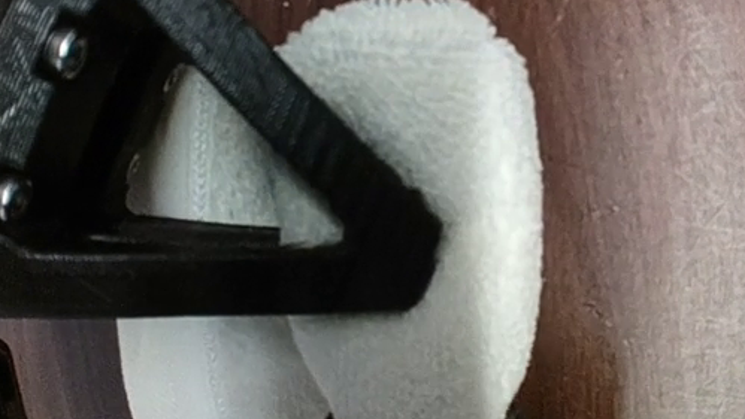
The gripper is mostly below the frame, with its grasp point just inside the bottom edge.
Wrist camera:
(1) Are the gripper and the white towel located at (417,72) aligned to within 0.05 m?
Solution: No.
